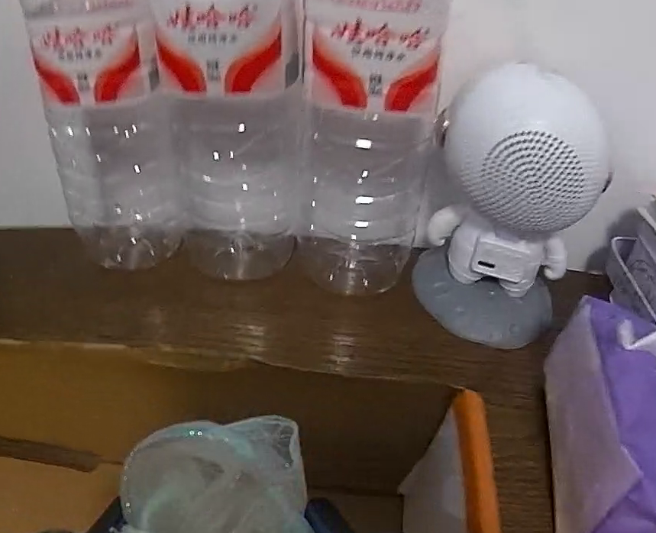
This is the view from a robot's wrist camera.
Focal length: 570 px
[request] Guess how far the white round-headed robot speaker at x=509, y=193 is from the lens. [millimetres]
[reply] 240
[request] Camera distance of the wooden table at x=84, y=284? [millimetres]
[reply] 298
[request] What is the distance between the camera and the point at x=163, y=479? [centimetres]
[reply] 11.2
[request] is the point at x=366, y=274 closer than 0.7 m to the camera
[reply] Yes.
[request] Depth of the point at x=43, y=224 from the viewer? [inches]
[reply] 13.4
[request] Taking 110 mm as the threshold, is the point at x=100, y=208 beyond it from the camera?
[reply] Yes.
